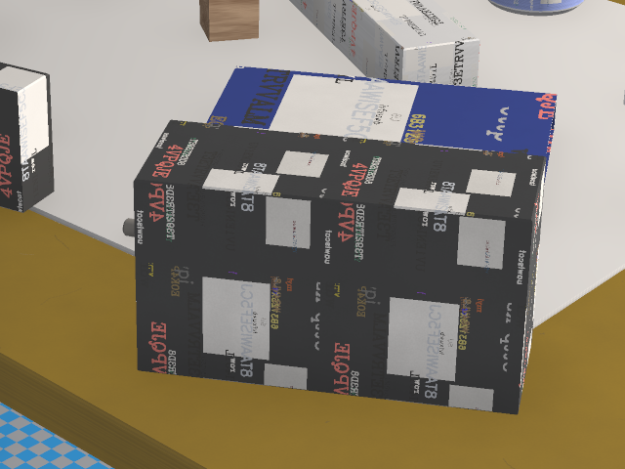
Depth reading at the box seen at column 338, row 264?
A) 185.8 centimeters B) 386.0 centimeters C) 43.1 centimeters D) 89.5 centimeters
D
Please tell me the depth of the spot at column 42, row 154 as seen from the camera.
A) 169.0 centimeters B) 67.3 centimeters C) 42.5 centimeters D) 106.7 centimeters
D
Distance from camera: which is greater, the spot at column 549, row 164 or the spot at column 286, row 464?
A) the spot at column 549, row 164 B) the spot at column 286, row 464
A
